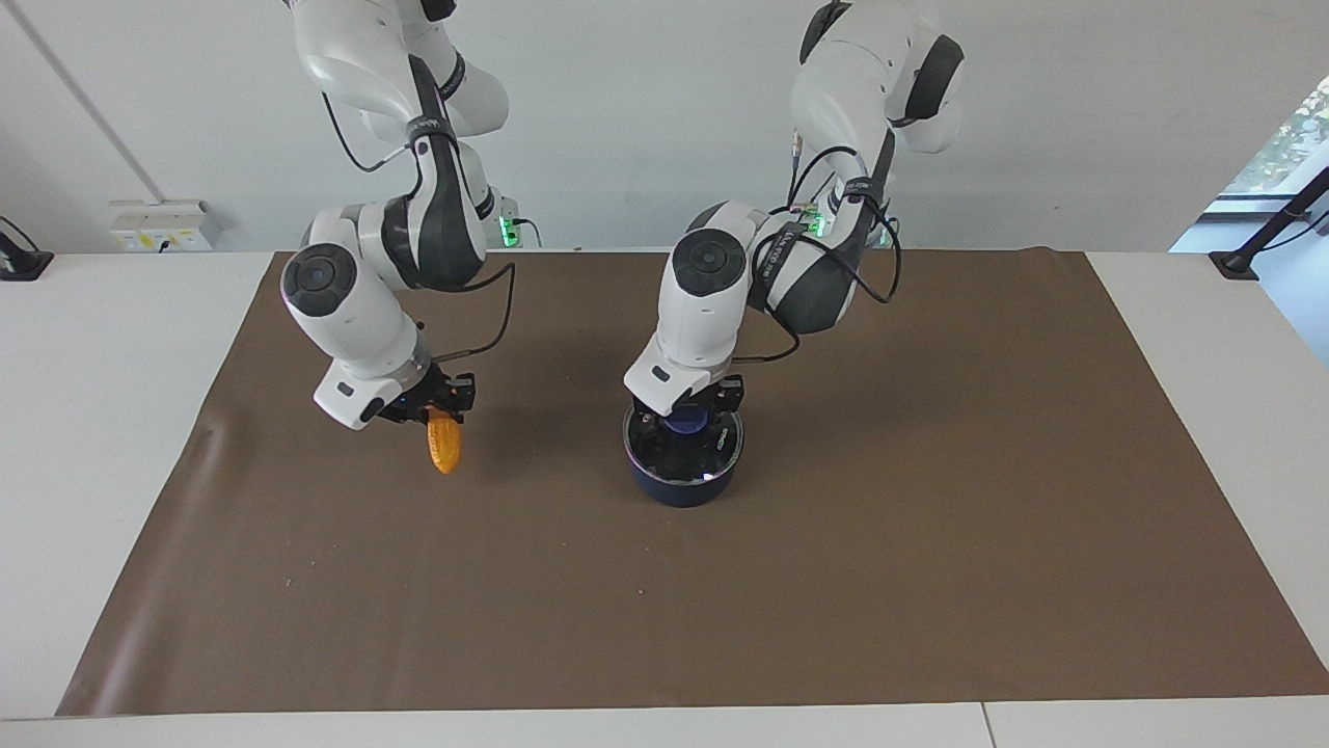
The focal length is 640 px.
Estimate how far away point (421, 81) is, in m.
0.678
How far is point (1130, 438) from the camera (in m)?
1.018
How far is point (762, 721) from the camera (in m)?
0.774
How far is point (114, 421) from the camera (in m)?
0.994
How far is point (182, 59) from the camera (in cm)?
152.9
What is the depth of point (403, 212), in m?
0.647
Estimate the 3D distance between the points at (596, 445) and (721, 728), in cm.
42.4
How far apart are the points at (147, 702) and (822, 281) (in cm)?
92.8
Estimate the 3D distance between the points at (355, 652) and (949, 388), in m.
0.963
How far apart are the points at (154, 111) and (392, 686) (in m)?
1.653
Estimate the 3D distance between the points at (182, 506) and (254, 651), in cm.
26.4
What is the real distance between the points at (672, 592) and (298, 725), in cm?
47.6
